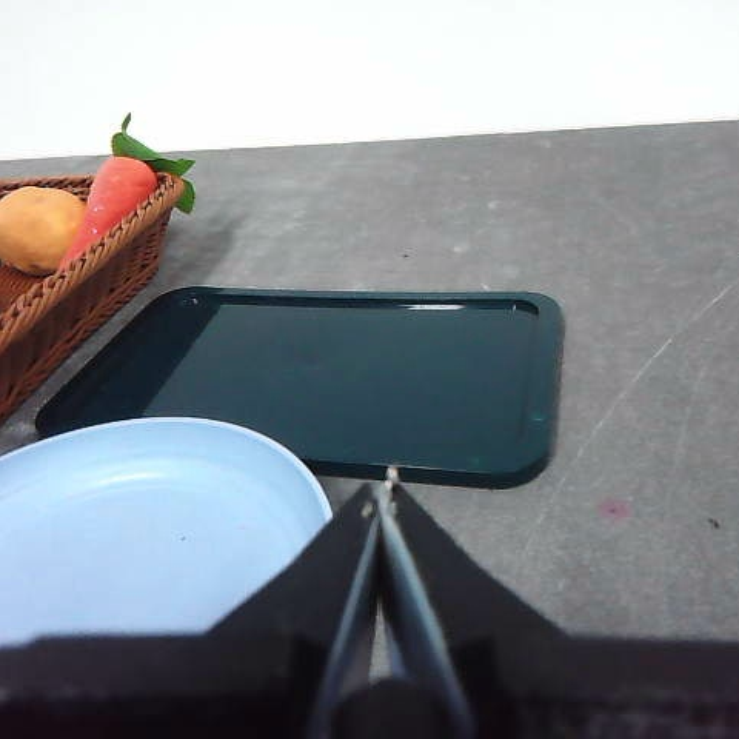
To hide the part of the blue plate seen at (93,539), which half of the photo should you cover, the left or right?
left
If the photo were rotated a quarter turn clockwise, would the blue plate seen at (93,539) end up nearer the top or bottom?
top
